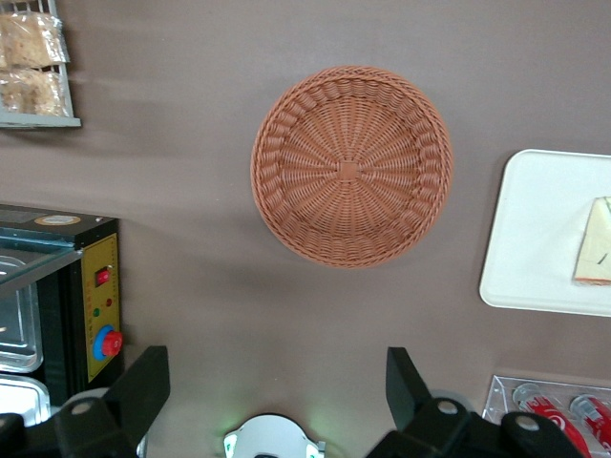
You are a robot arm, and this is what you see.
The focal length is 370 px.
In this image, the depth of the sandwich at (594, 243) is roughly sixty centimetres.
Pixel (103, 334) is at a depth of sixty-two centimetres.
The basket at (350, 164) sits fifty-eight centimetres from the camera.
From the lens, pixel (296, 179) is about fifty-nine centimetres away.
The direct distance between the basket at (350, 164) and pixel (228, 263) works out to twenty-seven centimetres.
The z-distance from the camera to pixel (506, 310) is sixty-four centimetres.
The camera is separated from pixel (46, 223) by fifty-six centimetres.
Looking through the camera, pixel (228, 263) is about sixty-five centimetres away.
